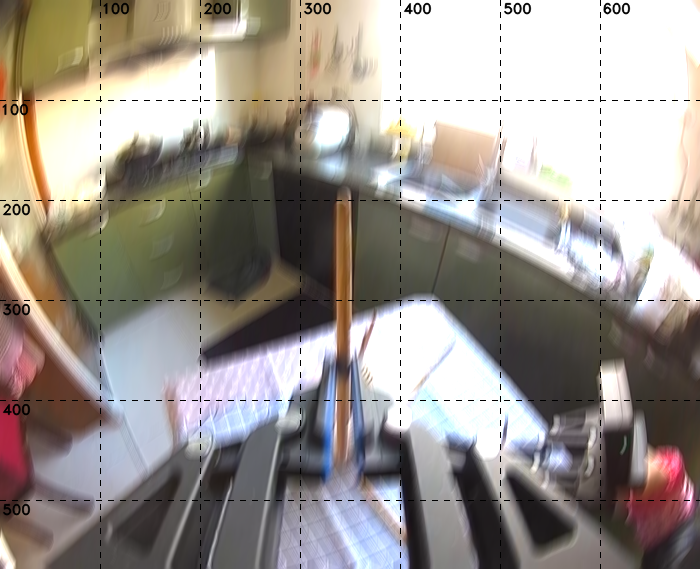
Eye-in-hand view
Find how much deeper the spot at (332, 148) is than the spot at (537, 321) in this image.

30.2 inches.

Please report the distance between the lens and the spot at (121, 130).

47.0 inches.

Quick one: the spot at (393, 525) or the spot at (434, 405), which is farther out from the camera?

The spot at (434, 405).

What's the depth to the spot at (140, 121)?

49.9 inches.

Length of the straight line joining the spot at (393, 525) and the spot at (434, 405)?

8.6 inches.

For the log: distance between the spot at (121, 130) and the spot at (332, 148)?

55.6 inches.

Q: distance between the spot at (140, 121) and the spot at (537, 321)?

92.7 inches.

